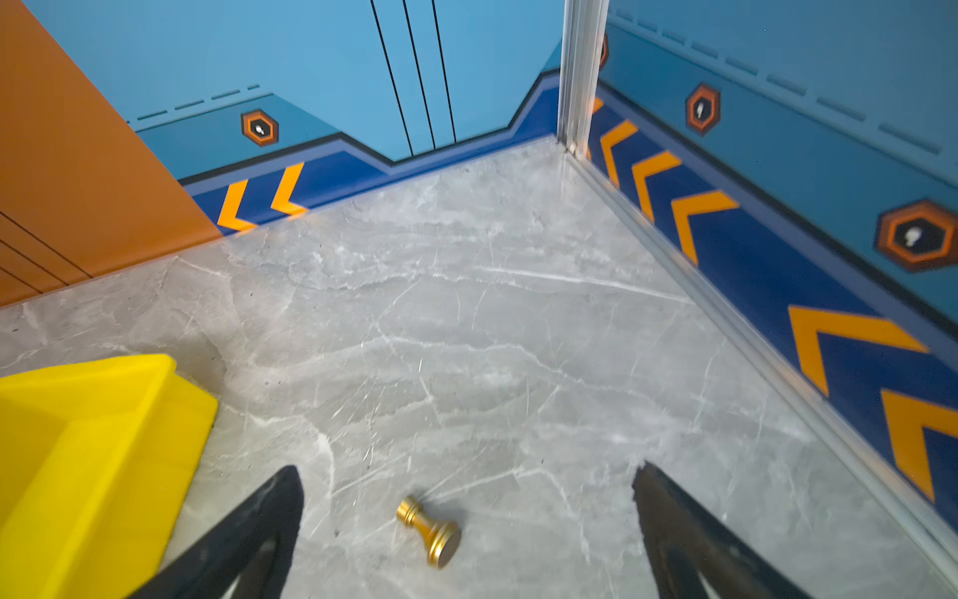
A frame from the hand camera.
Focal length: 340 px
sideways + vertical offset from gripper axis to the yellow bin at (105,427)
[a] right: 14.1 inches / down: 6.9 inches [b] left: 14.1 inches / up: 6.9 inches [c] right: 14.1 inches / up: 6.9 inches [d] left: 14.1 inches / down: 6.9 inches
[d] left: 14.1 inches / down: 6.9 inches

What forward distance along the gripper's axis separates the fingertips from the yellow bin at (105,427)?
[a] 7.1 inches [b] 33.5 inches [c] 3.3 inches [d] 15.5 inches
[a] 7.1 inches

